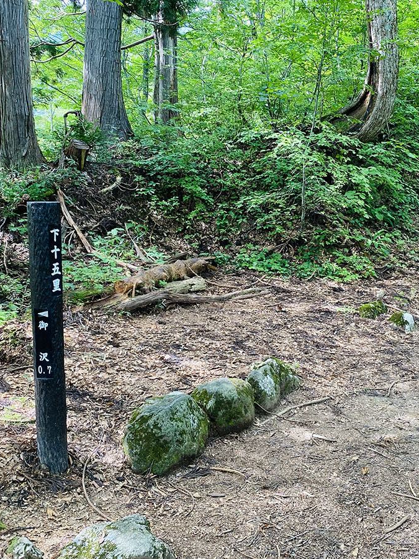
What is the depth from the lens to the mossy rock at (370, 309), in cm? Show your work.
Opposite edges: (359, 314), (386, 306)
Actual size across the view ≈ 38.7 cm
Size in pixels = √((386 - 359)² + (314 - 306)²) = 28 px
Focal length ≈ 420 px
Distance = focal length · actual size / size in pixels = 420 · 38.7 / 28 = 580.5 cm
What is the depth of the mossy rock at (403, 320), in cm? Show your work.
Opposite edges: (392, 313), (414, 328)
Actual size across the view ≈ 35.3 cm
Size in pixels = √((414 - 392)² + (328 - 313)²) = 27 px
Distance = focal length · actual size / size in pixels = 420 · 35.3 / 27 = 549.1 cm
